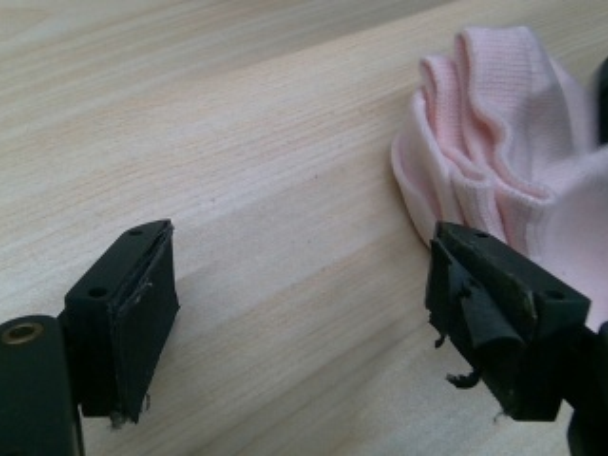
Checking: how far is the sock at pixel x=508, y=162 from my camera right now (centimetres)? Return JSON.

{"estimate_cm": 10.8}

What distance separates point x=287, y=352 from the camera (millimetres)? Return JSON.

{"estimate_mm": 108}

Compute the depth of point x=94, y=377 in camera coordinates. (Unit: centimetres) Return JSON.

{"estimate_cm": 6.4}

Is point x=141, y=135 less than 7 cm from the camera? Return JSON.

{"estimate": false}

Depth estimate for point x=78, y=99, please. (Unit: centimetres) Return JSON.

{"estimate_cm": 12.9}

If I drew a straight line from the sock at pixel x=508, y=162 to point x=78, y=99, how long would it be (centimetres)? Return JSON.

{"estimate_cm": 12.9}

